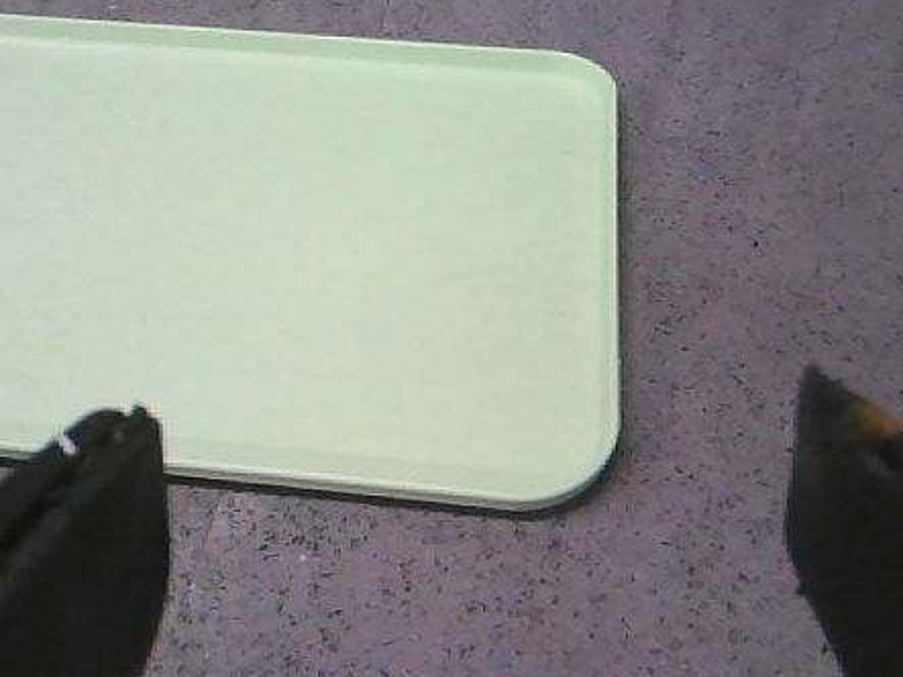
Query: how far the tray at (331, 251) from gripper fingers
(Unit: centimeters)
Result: 29.9
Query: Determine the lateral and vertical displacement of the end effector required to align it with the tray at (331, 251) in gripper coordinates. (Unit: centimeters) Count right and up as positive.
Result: [-5.4, -9.4]
